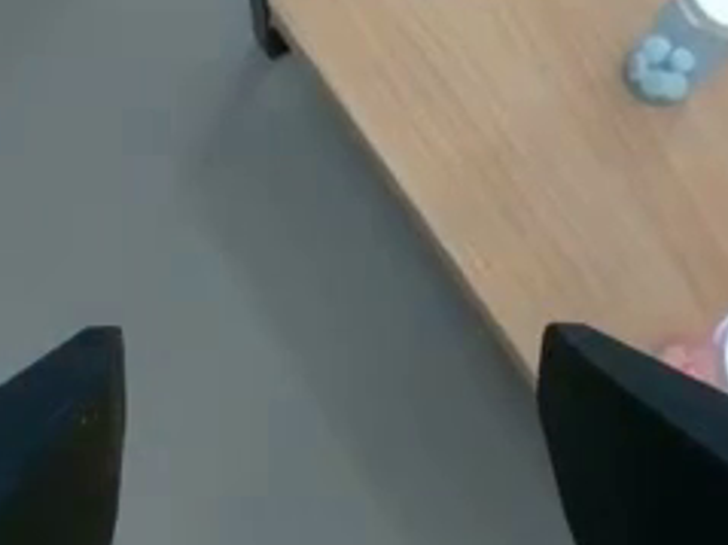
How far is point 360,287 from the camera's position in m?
0.346

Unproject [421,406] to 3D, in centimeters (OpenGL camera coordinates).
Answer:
(1.8, -4.4, -33.9)

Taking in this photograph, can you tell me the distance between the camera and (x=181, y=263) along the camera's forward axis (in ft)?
1.131

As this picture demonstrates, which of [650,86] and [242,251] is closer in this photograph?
[650,86]

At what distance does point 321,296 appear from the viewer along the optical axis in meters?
0.345

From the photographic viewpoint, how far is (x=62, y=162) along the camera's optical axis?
35.0 centimetres

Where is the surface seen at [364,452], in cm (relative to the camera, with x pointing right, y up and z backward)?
(-0.1, -5.9, -33.4)

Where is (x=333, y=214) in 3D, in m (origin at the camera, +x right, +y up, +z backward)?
(-0.011, 0.021, -0.352)

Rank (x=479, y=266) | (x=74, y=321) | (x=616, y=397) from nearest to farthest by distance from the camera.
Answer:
1. (x=616, y=397)
2. (x=479, y=266)
3. (x=74, y=321)

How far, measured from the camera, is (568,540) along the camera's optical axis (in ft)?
1.090

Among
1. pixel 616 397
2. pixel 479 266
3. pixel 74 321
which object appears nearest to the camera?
pixel 616 397

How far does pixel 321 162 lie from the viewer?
35.5 cm

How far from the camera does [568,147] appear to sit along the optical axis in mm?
312

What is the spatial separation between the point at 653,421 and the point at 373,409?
254mm

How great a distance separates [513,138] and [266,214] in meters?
0.092

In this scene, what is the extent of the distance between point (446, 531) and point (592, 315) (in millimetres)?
87

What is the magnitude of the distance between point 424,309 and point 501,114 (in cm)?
7.3

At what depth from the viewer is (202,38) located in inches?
14.28

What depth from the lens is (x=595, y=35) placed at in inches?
12.59

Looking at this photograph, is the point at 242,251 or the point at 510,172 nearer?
the point at 510,172

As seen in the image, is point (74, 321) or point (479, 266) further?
point (74, 321)

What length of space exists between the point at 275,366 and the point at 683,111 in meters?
0.155

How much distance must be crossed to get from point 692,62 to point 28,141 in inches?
8.84
